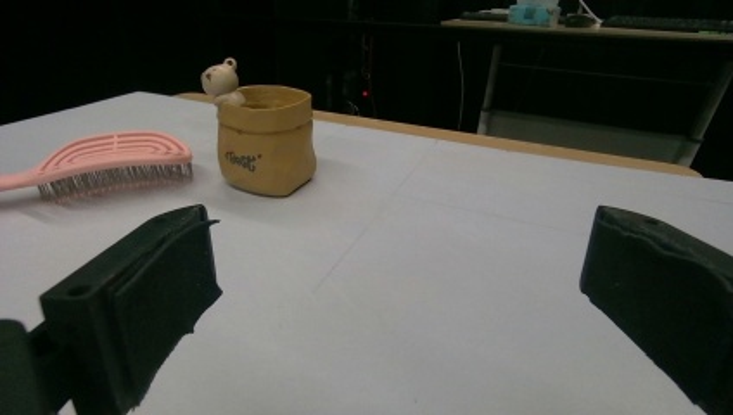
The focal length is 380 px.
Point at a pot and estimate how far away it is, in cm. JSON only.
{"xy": [263, 137], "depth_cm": 28.9}
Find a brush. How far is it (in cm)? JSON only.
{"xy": [104, 159], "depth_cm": 30.1}
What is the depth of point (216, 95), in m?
0.29
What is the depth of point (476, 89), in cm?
162.9
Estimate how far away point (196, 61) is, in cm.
149.2
